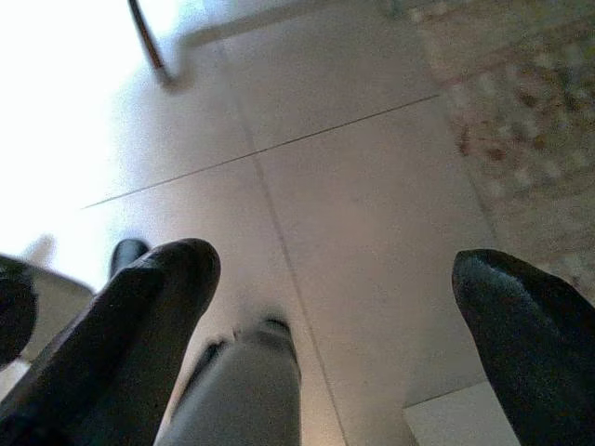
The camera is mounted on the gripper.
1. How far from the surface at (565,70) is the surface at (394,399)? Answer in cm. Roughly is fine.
That's roughly 66 cm.
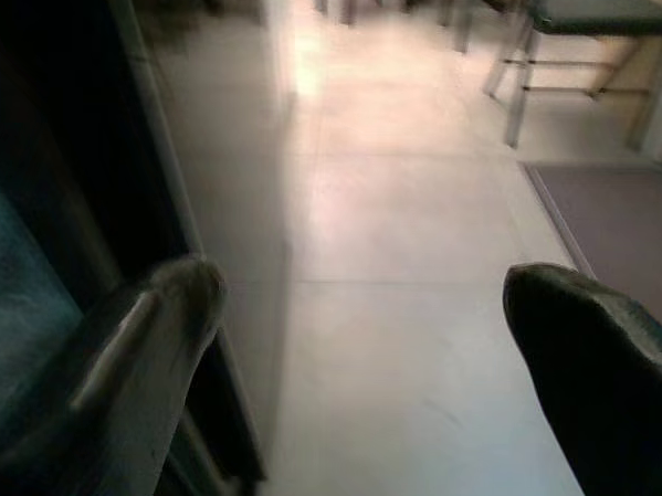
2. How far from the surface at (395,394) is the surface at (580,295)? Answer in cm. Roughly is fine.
That's roughly 86 cm.
